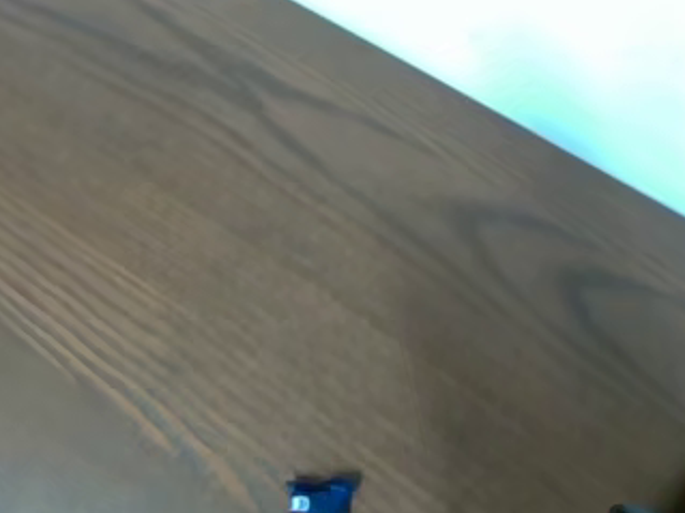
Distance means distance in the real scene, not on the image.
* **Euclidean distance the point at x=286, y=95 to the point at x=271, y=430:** 25.9 centimeters
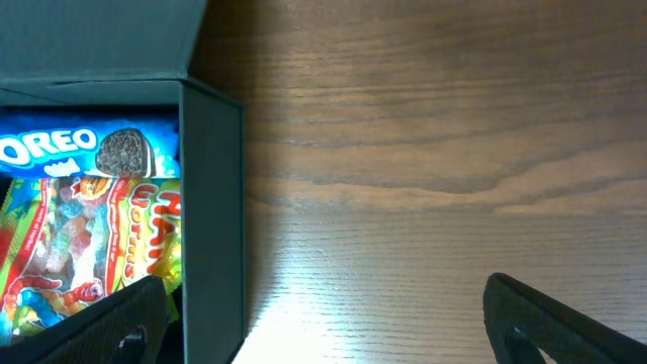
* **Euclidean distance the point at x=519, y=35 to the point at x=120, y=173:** 27.7 centimeters
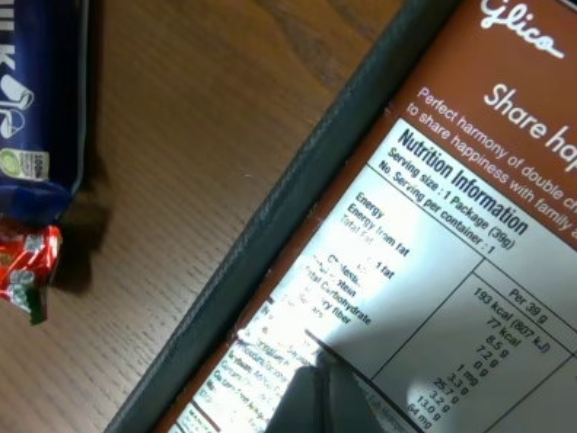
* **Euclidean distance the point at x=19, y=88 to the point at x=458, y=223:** 15.1 centimeters
